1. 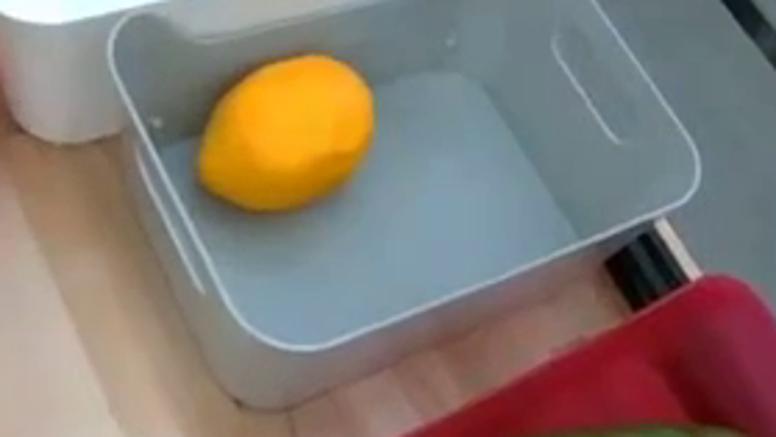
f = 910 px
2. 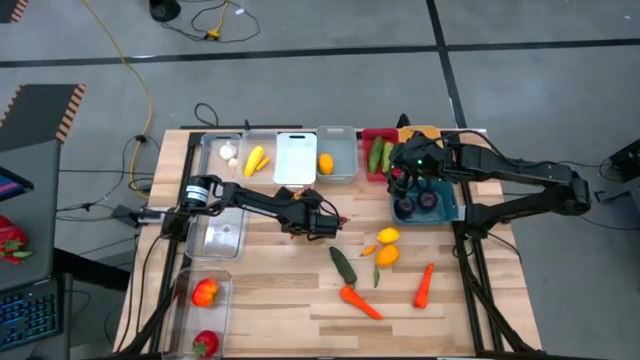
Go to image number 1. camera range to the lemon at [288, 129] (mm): 344
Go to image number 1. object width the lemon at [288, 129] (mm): 66
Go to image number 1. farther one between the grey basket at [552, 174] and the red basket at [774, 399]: grey basket
